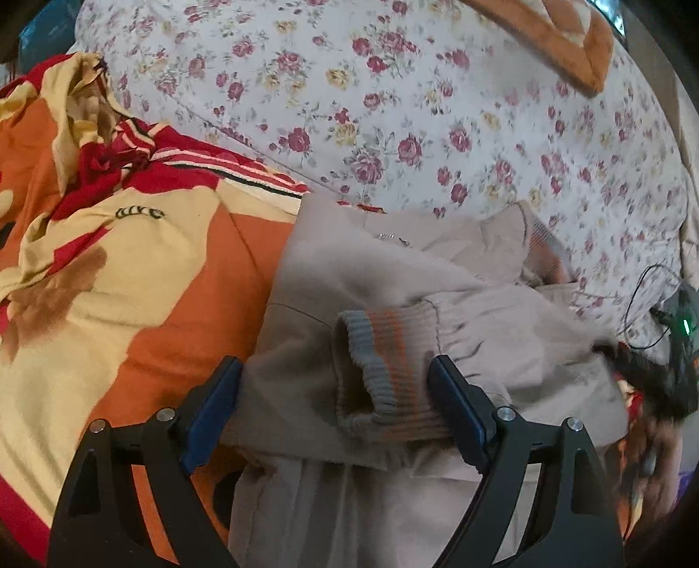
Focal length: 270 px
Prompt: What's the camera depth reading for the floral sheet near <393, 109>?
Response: ~22.3 centimetres

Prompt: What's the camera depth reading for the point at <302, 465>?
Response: ~9.2 centimetres

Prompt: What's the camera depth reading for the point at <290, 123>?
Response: ~23.2 centimetres

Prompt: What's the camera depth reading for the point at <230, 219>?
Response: ~19.0 centimetres

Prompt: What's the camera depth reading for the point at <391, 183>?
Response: ~25.4 centimetres

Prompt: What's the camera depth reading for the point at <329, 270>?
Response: ~15.2 centimetres

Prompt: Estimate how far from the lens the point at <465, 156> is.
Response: ~23.6 centimetres

